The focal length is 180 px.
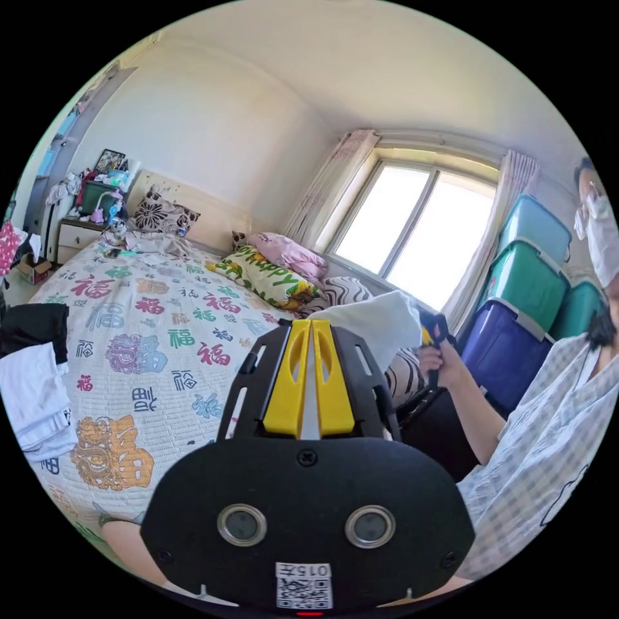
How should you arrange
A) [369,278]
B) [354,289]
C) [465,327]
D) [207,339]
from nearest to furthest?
[207,339] < [465,327] < [354,289] < [369,278]

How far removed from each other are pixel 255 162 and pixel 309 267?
63.91 inches

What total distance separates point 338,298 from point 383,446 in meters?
1.18

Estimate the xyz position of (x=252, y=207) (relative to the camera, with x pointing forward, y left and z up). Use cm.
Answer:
(208.0, 81.3, 143.6)

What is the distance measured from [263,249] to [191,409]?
1.58 m

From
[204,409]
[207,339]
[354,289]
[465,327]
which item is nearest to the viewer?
[204,409]

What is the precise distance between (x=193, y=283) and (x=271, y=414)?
1195mm

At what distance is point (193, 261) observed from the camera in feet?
4.25

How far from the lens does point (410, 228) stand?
155.6 cm

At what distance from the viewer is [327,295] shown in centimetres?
135.7

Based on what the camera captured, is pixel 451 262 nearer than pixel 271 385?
No

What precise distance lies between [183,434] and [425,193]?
7.990ft

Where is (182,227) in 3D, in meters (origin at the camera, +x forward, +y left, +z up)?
(1.402, 1.310, 0.880)

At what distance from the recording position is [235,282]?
4.630 ft

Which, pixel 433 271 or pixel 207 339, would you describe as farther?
pixel 433 271

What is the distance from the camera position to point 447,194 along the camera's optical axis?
129.7 cm

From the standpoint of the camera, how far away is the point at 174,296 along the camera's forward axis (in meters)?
0.74

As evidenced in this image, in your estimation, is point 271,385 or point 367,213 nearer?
point 271,385

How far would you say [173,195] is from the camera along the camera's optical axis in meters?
1.32

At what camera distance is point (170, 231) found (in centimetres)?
129.4

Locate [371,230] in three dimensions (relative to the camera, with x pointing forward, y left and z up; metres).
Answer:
(1.875, -0.660, 0.976)

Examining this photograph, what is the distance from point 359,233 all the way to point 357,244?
13.7 cm

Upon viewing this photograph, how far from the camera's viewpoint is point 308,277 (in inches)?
62.88
